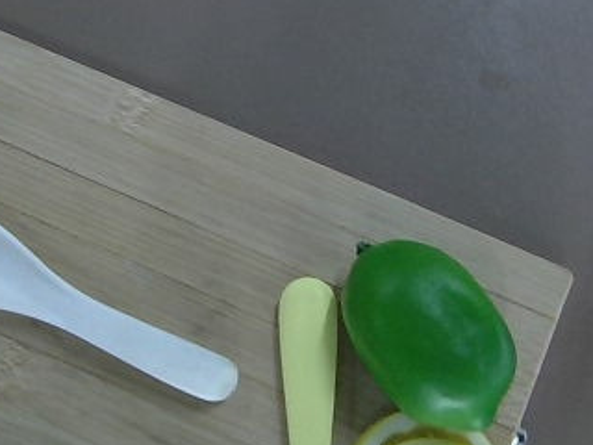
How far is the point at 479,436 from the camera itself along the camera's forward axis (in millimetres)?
321

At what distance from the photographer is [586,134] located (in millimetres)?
358

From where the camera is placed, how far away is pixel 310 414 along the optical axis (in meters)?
0.324

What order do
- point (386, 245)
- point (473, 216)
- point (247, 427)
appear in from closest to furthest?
point (386, 245), point (247, 427), point (473, 216)

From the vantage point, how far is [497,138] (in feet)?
1.173

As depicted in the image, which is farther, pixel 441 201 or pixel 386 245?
pixel 441 201

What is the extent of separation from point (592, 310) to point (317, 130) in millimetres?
134

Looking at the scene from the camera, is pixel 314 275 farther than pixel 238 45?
No

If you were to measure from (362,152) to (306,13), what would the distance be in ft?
0.214

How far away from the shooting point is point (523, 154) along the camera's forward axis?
357 millimetres

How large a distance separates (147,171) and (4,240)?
60 mm

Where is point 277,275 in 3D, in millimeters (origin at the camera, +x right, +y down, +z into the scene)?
(-8, 21, 338)

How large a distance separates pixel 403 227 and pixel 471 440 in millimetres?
84

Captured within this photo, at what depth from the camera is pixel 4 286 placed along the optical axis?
32.6cm

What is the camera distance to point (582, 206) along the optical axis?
354 millimetres

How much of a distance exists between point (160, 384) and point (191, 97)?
118 millimetres

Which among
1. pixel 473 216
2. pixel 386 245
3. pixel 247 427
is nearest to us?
pixel 386 245

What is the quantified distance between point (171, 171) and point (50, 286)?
64 millimetres

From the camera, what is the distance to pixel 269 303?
0.336 metres

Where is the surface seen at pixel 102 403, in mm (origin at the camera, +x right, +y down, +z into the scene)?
(-74, 69, 333)

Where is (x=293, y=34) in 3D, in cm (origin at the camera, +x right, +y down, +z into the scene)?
(-0.1, -8.0, 36.3)

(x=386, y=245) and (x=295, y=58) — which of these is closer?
(x=386, y=245)

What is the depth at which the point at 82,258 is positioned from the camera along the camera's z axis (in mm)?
340
